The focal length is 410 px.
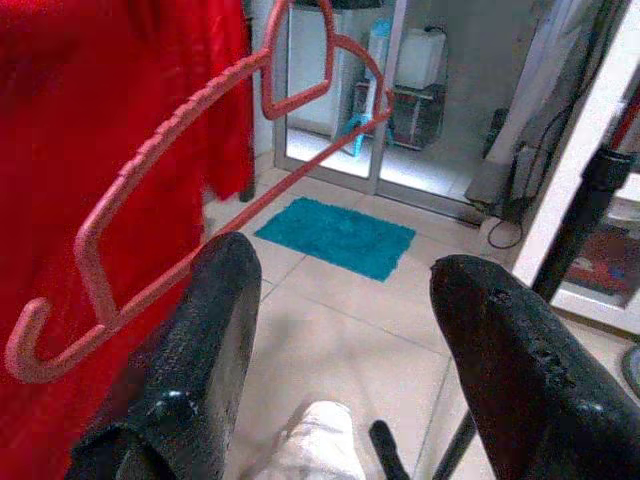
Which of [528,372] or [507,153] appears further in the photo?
[507,153]

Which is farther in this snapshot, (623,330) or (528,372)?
(623,330)

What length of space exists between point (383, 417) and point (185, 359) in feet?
2.97

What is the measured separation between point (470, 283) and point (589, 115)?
1009mm

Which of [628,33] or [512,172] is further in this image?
[512,172]

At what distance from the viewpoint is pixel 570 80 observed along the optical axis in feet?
3.57

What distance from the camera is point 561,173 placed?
0.95 metres

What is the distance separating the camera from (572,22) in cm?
107.5

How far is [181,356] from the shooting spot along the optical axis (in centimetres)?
6.0

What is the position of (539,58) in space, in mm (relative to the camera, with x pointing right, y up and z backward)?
(651, 525, -1182)

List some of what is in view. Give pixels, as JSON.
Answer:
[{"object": "teal mat", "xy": [334, 234]}]

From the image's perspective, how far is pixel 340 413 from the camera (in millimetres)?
843

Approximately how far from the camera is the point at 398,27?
1310mm

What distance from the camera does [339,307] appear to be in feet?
3.69

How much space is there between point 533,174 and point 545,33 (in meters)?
0.42

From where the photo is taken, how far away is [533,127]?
1156 millimetres

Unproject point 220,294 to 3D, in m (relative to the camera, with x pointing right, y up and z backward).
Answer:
(-0.018, -0.010, -0.072)

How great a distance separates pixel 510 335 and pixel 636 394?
3.895ft
